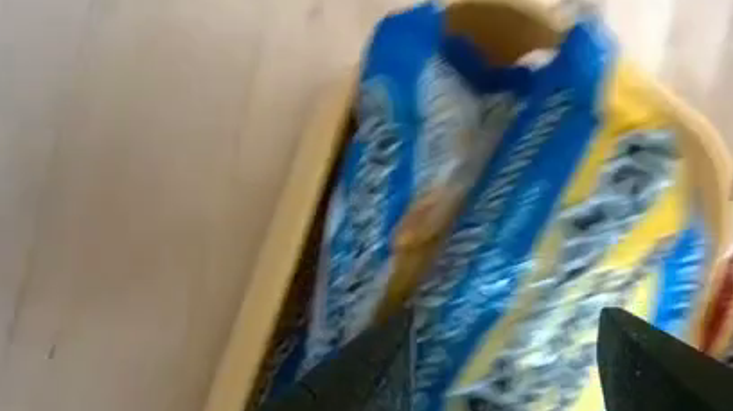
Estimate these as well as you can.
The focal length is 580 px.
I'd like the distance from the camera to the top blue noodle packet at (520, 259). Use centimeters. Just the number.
11.7

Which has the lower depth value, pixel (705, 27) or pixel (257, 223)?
pixel (257, 223)

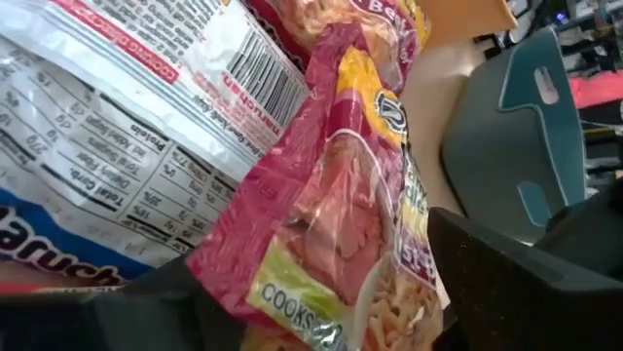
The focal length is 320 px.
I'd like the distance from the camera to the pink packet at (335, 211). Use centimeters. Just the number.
8.0

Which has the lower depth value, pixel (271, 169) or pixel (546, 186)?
pixel (271, 169)

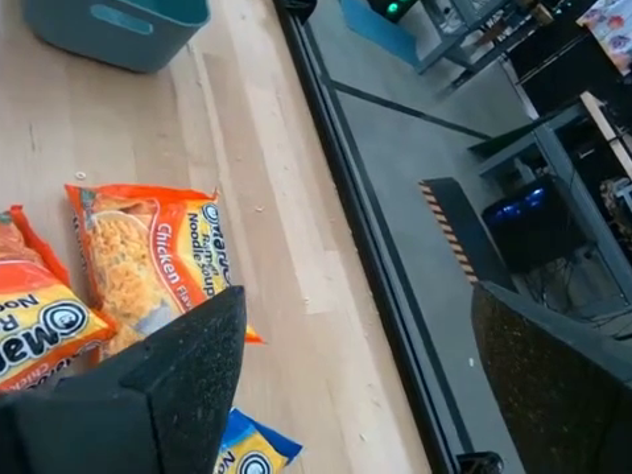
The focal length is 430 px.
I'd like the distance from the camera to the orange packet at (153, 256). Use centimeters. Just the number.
27.6

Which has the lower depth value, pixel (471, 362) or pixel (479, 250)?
pixel (471, 362)

